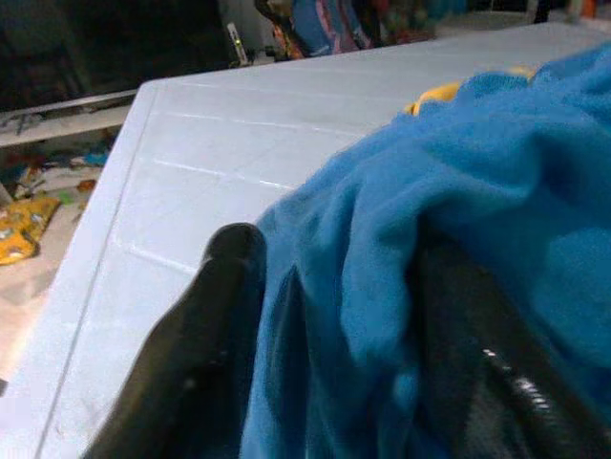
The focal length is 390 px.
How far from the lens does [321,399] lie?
0.084m

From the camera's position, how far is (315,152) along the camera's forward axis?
369mm

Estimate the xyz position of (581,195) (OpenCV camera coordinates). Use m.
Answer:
(0.060, -0.008, 0.085)

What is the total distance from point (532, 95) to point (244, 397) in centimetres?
10.8

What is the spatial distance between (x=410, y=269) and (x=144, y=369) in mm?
52

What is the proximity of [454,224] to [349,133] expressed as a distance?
0.328 meters

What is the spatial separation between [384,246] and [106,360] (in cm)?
18.4

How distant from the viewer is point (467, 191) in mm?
79

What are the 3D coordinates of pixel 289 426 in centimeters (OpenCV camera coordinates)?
(-0.4, 4.5, 8.9)

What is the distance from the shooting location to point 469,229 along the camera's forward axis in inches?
3.32

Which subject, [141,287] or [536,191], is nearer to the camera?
[536,191]

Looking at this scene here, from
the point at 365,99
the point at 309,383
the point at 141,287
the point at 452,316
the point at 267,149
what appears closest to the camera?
the point at 452,316

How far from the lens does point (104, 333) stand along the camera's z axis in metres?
0.217

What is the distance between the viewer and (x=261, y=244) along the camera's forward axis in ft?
0.284

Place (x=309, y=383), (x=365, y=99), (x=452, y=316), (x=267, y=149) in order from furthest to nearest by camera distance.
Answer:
(x=365, y=99) > (x=267, y=149) > (x=309, y=383) > (x=452, y=316)

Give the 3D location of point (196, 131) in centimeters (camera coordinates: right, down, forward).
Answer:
(-12.7, -11.2, 43.8)

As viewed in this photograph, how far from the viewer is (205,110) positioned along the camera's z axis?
0.493 metres

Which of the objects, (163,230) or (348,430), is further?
(163,230)

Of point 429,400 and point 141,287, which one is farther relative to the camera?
point 141,287

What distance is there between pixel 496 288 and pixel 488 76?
0.316 feet

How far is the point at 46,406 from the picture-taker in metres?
0.184

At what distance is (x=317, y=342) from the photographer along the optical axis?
0.274 ft
